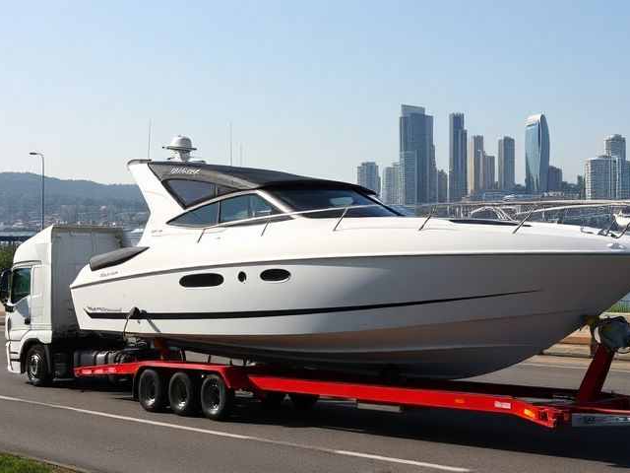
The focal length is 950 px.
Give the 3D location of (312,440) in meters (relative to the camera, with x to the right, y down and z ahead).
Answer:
(-0.03, 2.33, 10.82)

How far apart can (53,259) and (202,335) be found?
464 centimetres

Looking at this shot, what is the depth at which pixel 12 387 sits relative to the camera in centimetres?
1588

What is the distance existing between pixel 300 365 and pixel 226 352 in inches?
44.9

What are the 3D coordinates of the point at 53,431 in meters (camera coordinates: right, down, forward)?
(-3.19, 2.38, 11.66)

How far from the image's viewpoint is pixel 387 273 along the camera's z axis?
33.2 ft

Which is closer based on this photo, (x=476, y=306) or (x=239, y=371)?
(x=476, y=306)

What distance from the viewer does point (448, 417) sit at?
40.6ft

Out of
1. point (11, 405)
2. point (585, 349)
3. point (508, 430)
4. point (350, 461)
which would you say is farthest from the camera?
point (585, 349)

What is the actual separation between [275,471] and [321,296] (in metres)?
2.19

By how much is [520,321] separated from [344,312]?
1927 mm

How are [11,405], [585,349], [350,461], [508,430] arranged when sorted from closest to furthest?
1. [350,461]
2. [508,430]
3. [11,405]
4. [585,349]

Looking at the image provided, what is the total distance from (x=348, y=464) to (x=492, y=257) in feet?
8.24

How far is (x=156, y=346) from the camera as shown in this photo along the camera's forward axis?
1335 cm

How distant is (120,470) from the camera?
9.35 m

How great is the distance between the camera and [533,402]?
32.5ft

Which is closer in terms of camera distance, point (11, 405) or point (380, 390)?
point (380, 390)

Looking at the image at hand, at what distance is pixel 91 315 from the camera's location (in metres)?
13.9

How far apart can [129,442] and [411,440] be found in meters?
3.20

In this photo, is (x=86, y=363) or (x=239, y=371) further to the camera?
(x=86, y=363)

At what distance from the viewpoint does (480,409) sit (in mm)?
9494

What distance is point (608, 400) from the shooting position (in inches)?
372

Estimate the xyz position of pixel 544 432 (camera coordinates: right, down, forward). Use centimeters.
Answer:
(269, 229, 1110)
